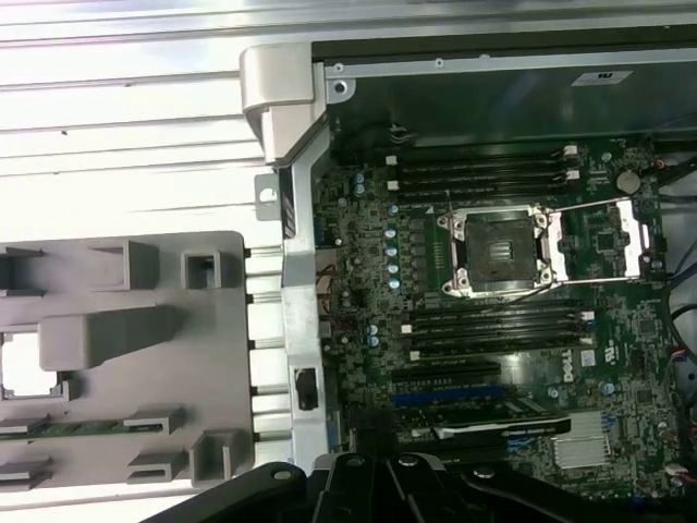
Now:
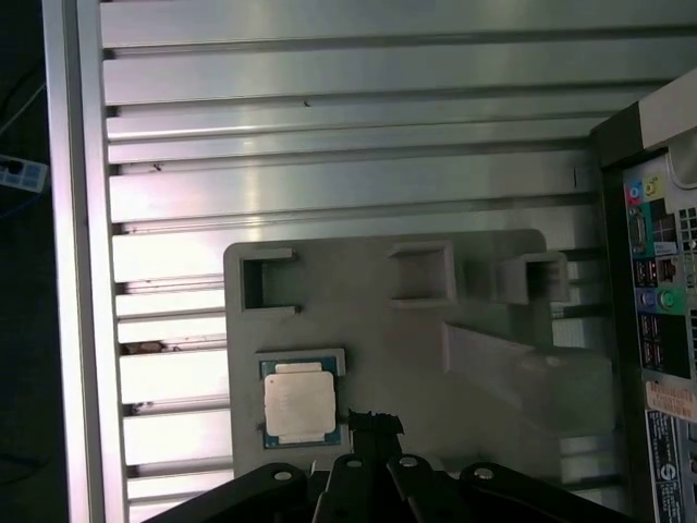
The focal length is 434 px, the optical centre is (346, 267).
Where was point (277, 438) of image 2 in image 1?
[12, 391]
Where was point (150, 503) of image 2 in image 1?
out of view
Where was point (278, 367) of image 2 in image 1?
[14, 336]
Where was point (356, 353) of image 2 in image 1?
hidden
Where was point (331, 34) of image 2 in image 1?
[77, 79]
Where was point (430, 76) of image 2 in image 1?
[155, 110]
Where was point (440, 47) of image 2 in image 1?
[164, 87]
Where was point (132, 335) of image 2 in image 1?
out of view
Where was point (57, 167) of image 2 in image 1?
out of view
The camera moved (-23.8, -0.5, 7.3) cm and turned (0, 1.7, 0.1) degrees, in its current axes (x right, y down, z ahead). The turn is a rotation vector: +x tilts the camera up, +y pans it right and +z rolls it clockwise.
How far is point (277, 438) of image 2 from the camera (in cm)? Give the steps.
Same point in image 1: (12, 391)
Lens distortion: small
Without the rotation = (12, 391) rotated by (0, -1.7, -0.1) degrees = (-9, 395)
Disparity in x = -9 - 277 = -286 px
Pixels from centre = -9 - 346 = -355 px
Depth = (focal length * move right - pixels from centre * move ahead) / disparity = (434 * (-23.8) - (-355) * 7.3) / (-286) = (-10329.2 - (-2591.5)) / (-286) = -7737.7 / (-286) = 27.1 cm
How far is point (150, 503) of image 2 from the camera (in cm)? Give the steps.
Same point in image 1: out of view, so can't triangulate
Estimated depth ~ 27.9 cm
